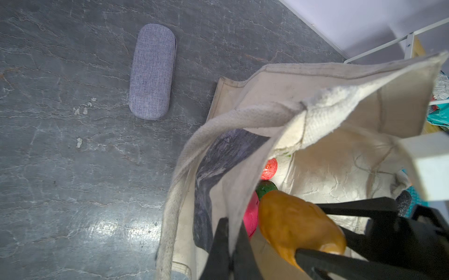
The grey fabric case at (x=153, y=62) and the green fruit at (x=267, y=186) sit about 28.1 centimeters from each other.
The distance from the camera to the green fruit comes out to 28.0 centimeters.
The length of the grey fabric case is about 15.9 centimeters.
